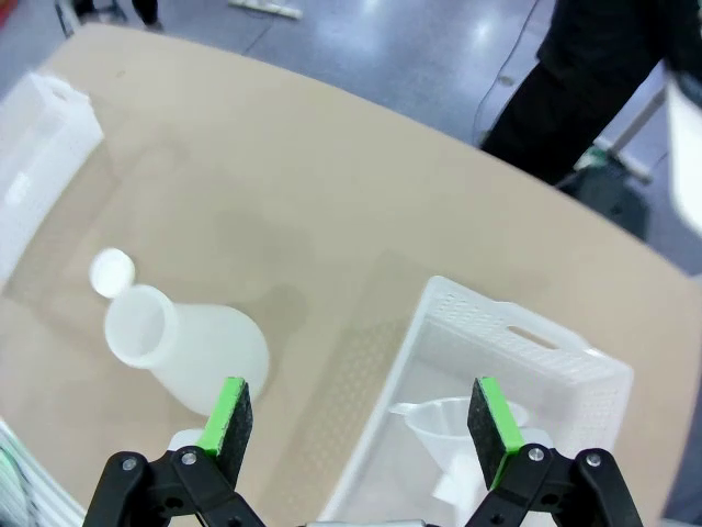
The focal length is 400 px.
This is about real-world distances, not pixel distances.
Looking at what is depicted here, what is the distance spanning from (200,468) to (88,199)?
471mm

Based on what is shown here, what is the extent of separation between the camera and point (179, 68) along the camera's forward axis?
1.613 feet

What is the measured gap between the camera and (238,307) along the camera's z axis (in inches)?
15.09

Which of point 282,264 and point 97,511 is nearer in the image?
point 97,511

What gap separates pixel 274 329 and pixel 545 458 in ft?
1.049

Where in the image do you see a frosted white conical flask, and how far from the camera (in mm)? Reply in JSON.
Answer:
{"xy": [185, 340], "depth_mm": 229}

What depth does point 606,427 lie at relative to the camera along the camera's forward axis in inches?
11.22

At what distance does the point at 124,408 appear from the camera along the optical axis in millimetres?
345

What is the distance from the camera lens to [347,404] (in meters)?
0.355

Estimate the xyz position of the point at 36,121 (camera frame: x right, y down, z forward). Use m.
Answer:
(-0.519, -0.242, 0.464)

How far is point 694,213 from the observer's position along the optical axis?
0.457 m

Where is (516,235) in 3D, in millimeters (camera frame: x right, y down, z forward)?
(182, -38, 419)

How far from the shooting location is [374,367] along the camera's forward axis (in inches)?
14.46

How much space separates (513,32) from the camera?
1785 millimetres

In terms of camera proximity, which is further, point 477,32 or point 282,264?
point 477,32

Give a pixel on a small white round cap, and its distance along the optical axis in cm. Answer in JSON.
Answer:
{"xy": [111, 272], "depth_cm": 38.4}

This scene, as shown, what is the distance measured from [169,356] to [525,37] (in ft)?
7.565

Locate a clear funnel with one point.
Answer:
(450, 423)

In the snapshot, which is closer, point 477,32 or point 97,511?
point 97,511

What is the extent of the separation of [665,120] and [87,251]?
2550 millimetres
